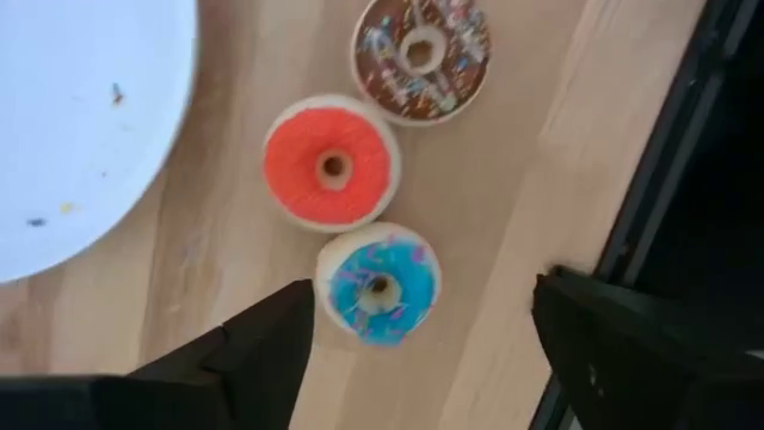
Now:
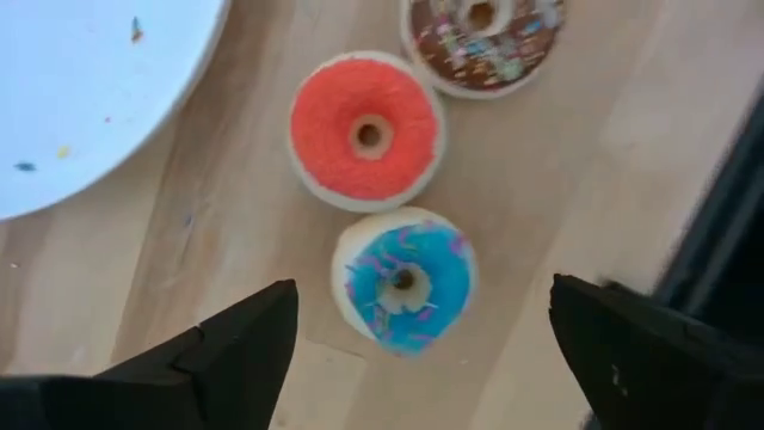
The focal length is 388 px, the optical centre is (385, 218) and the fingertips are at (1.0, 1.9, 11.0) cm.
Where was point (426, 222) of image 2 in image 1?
[390, 238]
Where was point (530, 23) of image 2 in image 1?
[460, 61]
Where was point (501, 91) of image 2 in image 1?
[444, 117]
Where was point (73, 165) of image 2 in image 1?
[78, 218]
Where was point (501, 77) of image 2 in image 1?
[441, 109]
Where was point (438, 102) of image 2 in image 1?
[391, 132]
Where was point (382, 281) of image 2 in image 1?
[359, 289]
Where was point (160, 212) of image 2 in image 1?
[160, 248]
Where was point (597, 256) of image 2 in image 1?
[543, 245]
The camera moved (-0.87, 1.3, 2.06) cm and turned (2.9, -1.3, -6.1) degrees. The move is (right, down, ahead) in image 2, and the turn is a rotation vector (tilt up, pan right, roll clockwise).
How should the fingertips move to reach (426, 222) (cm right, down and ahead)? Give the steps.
Same point in image 1: (390, 238)
Lens distortion: small
With the camera's turn undone = (390, 238) rotated by (-2.9, 1.3, 6.1) degrees = (396, 259)
Parallax in y = 259 - 222 = 37 px
Pixels from centre = 259 - 218 = 41 px
Depth = (focal length · move down - pixels from centre · move ahead) / parallax = (388 · 1.3 - 41 · 2.06) / 37 = (504.4 - 84.46) / 37 = 419.94 / 37 = 11.3 cm
Right of the camera = (x - centre x) · depth / focal length = (426 - 385) · 11.3 / 388 = 1.2 cm
Down from the camera = (y - centre y) · depth / focal length = (222 - 218) · 11.3 / 388 = 0.1 cm
From the fingertips = (right, down, depth) - fingertips = (1.2, 0.1, 11.3) - (1.0, 1.9, 11.0) = (0.2, -1.8, 0.3) cm
Between the fingers? maybe
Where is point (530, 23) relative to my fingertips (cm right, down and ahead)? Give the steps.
Same point in image 1: (460, 61)
Lens distortion: small
With the camera's turn undone = (460, 61) rotated by (-2.9, 1.3, 6.1) degrees = (483, 92)
Parallax in y = 92 - 23 = 69 px
Pixels from centre = 92 - 218 = -126 px
Depth = (focal length · move down - pixels from centre · move ahead) / parallax = (388 · 1.3 - (-126) · 2.06) / 69 = (504.4 - (-259.56)) / 69 = 763.96 / 69 = 11.1 cm
Right of the camera = (x - centre x) · depth / focal length = (530 - 385) · 11.1 / 388 = 4.1 cm
Down from the camera = (y - centre y) · depth / focal length = (23 - 218) · 11.1 / 388 = -5.6 cm
From the fingertips = (right, down, depth) - fingertips = (4.1, -5.6, 11.1) - (1.0, 1.9, 11.0) = (3.1, -7.5, 0.1) cm
Between the fingers? no
